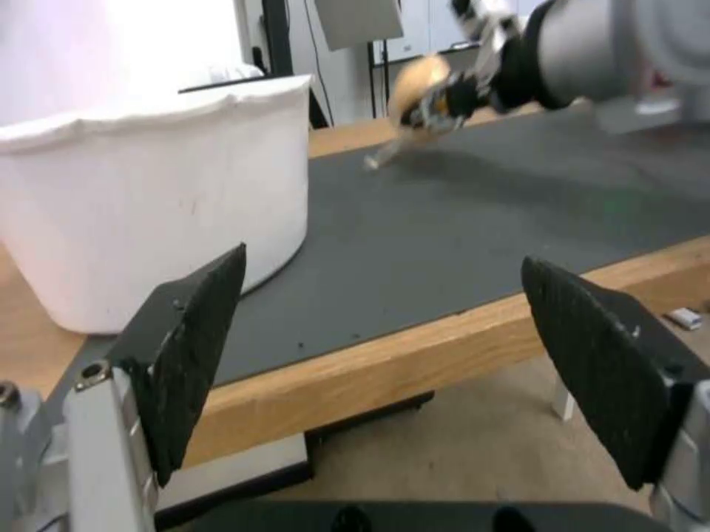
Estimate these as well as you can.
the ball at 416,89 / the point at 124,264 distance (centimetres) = 32.6
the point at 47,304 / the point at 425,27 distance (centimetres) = 303.6
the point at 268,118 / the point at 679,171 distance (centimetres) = 36.7
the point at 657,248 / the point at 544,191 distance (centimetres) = 10.7
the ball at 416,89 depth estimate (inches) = 16.1
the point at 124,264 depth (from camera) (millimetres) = 200
